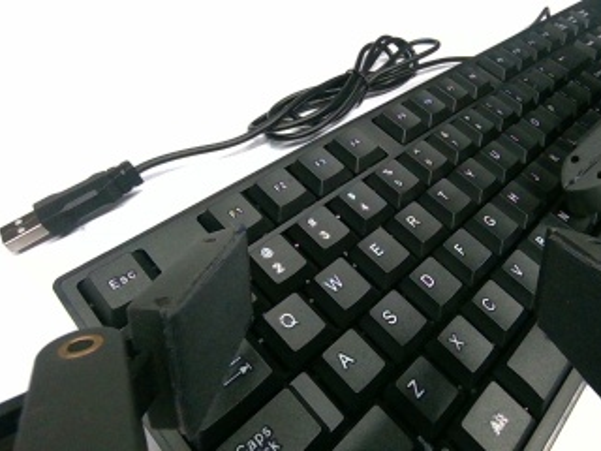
Quick one: depth of the keyboard located at (431, 217) (m)? Tell me briefly. Roughly 0.15 metres.
Please estimate how far the loose USB plug located at (64, 205) lies from the keyboard located at (431, 217). Measure in m. Tell me briefly. Approximately 0.13 metres.
Work out how far the loose USB plug located at (64, 205) is from the camera's viewpoint. Measure in m. Answer in a sentence. I'd say 0.14 metres.
